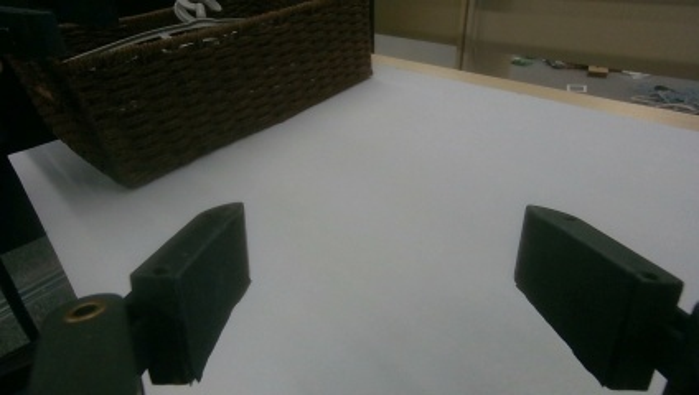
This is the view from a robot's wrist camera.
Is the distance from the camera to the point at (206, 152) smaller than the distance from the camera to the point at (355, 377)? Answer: nope
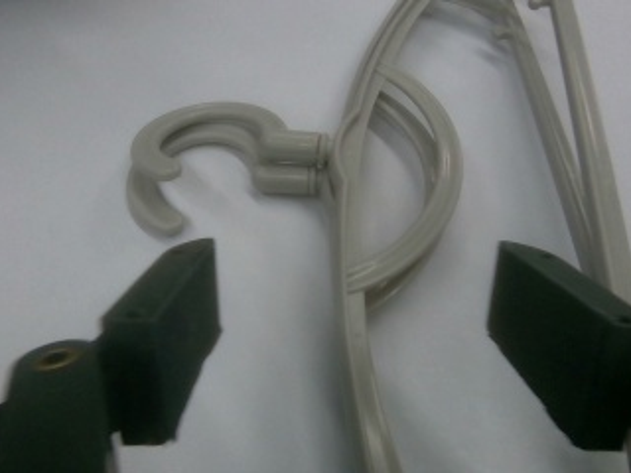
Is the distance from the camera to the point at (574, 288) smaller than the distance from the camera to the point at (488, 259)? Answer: yep
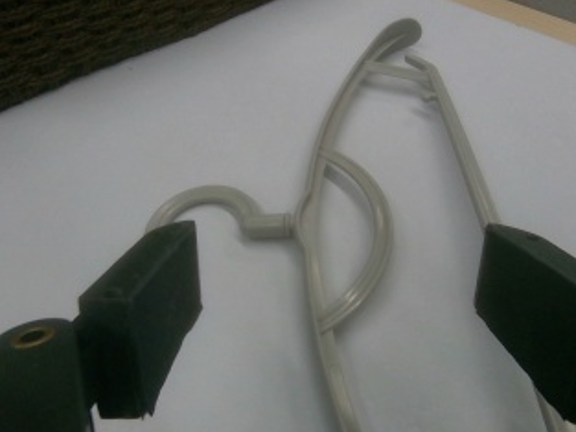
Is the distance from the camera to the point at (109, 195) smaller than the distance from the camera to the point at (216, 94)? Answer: yep
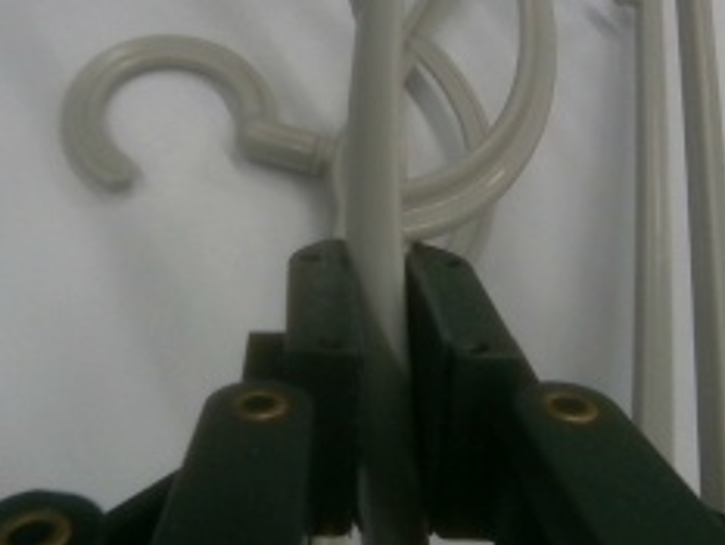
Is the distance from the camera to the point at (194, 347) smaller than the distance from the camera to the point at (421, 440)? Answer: nope
